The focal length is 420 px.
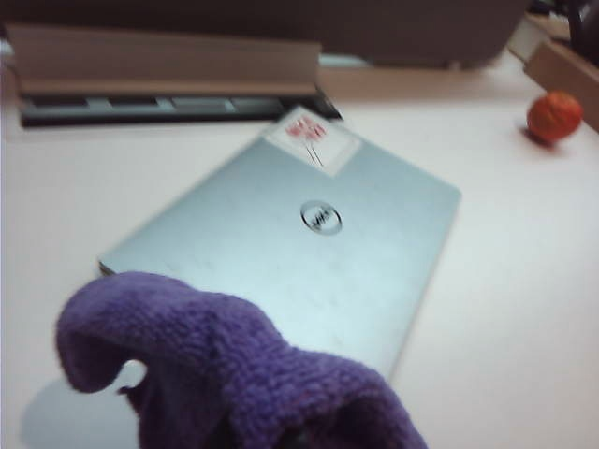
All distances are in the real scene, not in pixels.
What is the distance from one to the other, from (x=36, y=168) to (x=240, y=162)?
18.4 centimetres

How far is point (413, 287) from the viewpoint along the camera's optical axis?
0.379 meters

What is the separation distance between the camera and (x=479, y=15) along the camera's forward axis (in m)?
0.710

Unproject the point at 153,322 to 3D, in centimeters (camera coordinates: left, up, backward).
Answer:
(4.6, -2.9, -12.7)

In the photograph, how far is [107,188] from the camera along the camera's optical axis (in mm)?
394

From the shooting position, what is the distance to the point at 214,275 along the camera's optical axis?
0.336 metres

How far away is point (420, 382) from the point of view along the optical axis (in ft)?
1.117

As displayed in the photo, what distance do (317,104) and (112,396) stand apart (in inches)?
17.74

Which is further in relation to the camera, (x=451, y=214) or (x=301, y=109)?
(x=301, y=109)

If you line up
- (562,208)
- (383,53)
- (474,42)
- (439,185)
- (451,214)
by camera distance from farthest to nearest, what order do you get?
(474,42) > (383,53) > (562,208) > (439,185) > (451,214)

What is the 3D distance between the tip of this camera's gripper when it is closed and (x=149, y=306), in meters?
0.057

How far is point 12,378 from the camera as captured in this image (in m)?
0.269

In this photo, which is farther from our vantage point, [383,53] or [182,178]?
[383,53]

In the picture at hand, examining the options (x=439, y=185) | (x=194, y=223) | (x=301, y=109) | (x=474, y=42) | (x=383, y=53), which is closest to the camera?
(x=194, y=223)

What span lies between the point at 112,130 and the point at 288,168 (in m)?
0.190

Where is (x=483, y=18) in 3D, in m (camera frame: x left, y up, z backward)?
(-0.296, 0.350, -0.720)

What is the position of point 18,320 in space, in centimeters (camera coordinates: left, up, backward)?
(19.9, -6.5, -29.4)

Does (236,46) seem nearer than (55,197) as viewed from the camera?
No

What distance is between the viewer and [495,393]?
0.351 m

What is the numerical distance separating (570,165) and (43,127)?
71.6 cm

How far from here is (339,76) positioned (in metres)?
0.674

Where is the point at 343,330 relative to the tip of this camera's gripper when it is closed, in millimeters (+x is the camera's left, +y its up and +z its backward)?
(-38, -44, -235)

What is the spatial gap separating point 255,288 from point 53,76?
0.357 m

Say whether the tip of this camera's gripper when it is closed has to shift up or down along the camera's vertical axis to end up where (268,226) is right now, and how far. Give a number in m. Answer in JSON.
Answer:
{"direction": "up", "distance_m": 0.037}

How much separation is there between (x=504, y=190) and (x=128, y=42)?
50.1cm

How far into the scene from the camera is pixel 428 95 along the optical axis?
70.8cm

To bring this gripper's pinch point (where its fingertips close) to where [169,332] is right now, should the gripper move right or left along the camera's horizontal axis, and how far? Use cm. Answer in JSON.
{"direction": "left", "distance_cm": 3.0}
